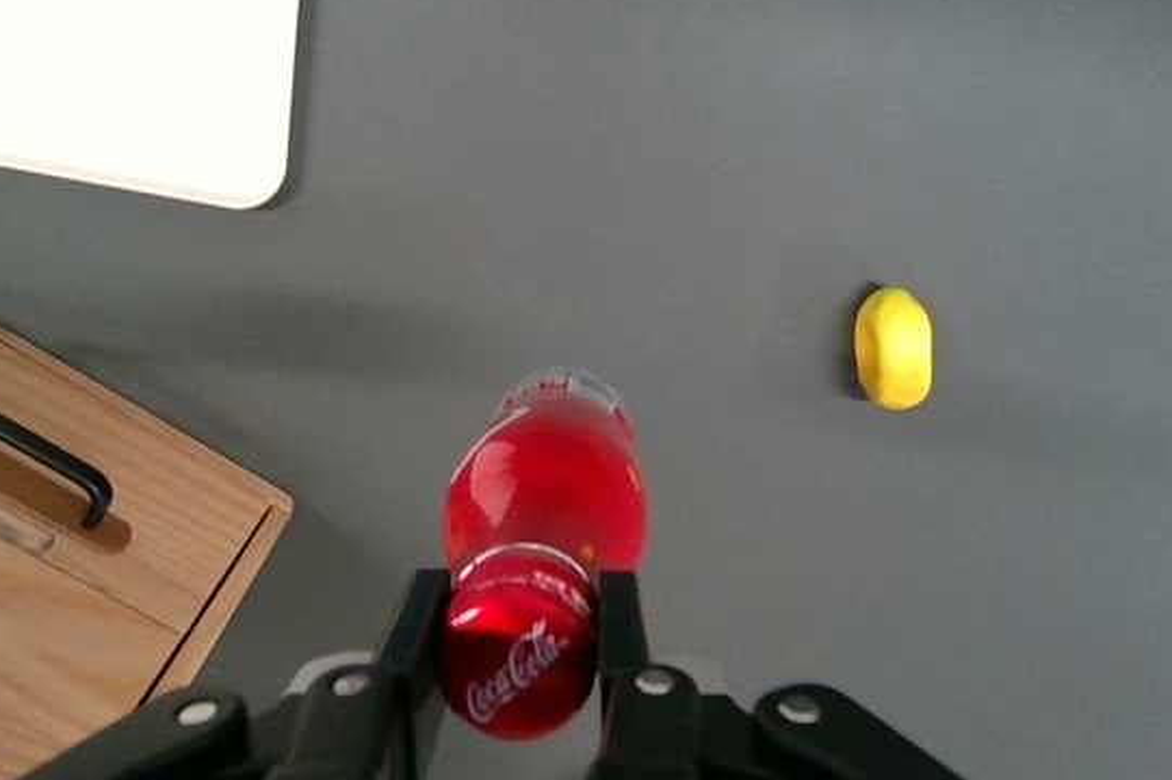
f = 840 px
Q1. Would the coke bottle near [547, 495] need a longer hook than the yellow lemon to pull it in to the camera?
A: yes
B: no
A1. B

Q2. Pushing the yellow lemon from its left side in the image, would it travel toward the middle or the edge of the photo?
A: the middle
B: the edge
A2. B

Q3. Turn this photo 90° to the right: does the yellow lemon end up below or above the coke bottle near [547, 495]?
A: below
B: above
A3. A

Q4. If someone said the yellow lemon is nearer the camera than the coke bottle near [547, 495], would they be wrong or right?
A: right
B: wrong
A4. B

